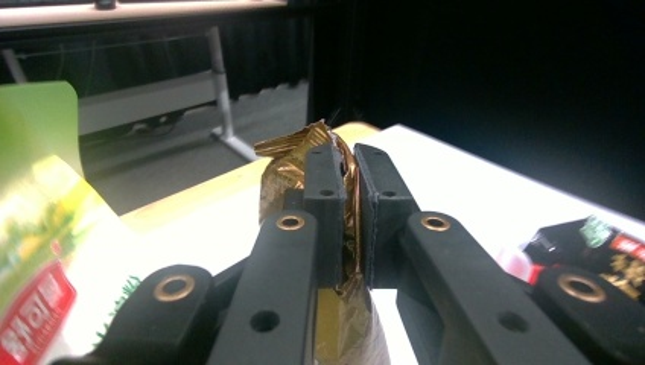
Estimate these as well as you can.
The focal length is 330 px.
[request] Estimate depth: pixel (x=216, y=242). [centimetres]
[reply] roughly 32.9 cm
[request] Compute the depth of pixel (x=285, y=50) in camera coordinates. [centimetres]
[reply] roughly 241.0 cm
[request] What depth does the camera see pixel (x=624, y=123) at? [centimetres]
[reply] roughly 66.4 cm
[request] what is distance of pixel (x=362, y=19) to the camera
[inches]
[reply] roughly 47.6 in
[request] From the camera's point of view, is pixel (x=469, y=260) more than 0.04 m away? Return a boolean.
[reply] true
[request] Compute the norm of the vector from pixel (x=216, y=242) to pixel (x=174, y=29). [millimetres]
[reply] roughly 846 mm
